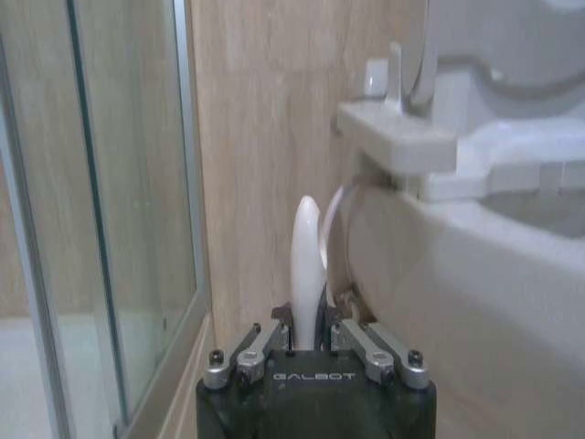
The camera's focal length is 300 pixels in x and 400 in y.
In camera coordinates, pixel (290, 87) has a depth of 69 centimeters.
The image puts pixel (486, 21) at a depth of 38 centimeters.
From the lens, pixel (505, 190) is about 42 centimeters away.
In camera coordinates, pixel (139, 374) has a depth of 47 centimeters.
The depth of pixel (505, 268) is 27 centimeters.
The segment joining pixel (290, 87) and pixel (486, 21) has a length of 41 centimeters.
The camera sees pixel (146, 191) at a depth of 56 centimeters.
